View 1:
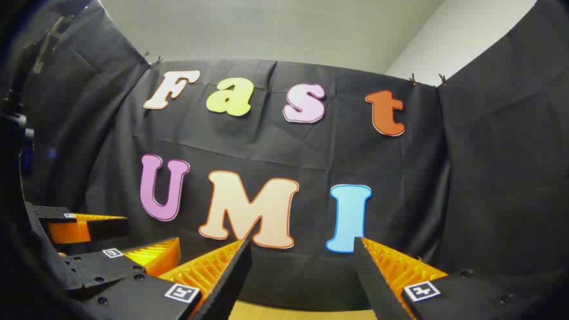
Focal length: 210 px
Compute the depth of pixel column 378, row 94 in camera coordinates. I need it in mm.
I'd say 938 mm.
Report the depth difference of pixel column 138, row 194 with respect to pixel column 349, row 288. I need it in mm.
Around 146 mm, I think.
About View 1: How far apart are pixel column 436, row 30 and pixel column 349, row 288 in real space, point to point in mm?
About 2618 mm, straight-line.
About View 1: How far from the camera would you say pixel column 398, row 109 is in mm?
892 mm from the camera.
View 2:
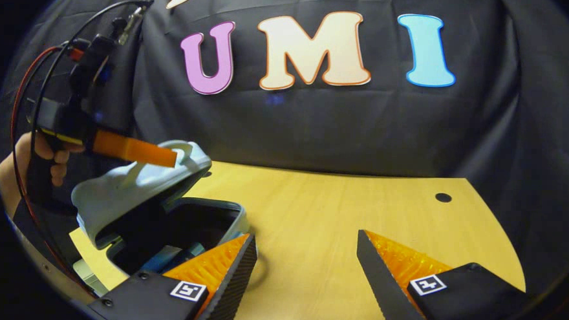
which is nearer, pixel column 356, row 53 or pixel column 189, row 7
Pixel column 356, row 53, by the look of it.
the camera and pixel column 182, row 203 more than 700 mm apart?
No.
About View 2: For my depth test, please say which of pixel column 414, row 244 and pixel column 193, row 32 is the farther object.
That's pixel column 193, row 32.
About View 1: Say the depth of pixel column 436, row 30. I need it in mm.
1321 mm.
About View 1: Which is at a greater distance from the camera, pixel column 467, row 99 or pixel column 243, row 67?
Pixel column 243, row 67, it's more distant.
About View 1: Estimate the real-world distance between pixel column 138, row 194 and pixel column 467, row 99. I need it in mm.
About 1639 mm apart.
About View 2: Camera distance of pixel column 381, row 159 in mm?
That's 648 mm.
